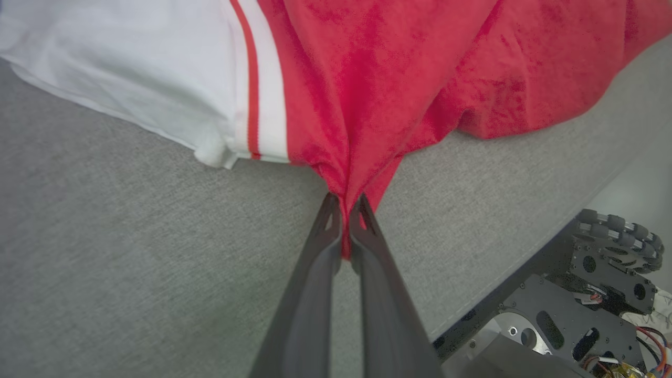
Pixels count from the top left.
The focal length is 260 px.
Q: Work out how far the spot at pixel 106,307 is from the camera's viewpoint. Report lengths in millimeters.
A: ~107 millimeters
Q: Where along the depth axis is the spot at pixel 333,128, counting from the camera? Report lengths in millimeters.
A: ~118 millimeters
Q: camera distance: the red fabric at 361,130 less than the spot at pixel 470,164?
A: Yes
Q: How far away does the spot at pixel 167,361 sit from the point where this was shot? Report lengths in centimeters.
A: ~11.0 centimeters
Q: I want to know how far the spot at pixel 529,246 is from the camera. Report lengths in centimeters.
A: ~15.4 centimeters
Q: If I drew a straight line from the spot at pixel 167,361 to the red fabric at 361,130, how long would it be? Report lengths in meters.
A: ~0.136 meters
